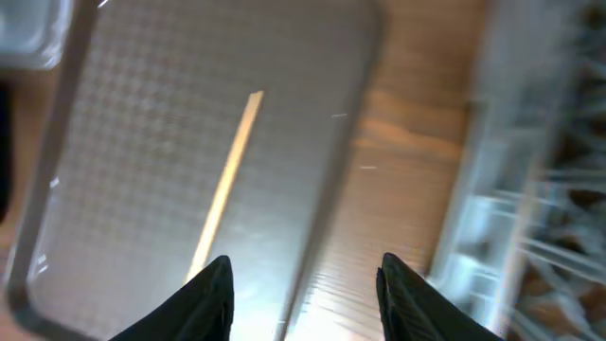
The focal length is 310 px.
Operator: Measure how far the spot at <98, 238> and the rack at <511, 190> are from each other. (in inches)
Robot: Approx. 15.0 in
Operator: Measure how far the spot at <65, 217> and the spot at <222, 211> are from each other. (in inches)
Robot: Approx. 6.8 in
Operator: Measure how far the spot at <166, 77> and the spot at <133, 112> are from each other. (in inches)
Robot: Approx. 1.9 in
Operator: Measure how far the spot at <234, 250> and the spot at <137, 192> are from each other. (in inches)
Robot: Approx. 4.5 in
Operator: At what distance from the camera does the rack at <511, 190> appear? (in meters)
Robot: Approx. 0.237 m
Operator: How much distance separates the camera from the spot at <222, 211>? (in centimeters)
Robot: Approx. 28.8 cm
